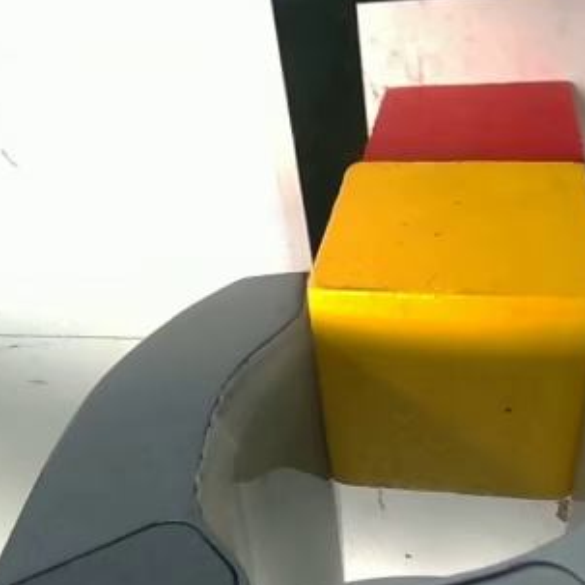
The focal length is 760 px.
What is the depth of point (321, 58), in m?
0.165
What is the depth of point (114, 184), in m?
0.195
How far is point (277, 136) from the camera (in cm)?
17.9
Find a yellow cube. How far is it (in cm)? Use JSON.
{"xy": [456, 282], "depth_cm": 10.2}
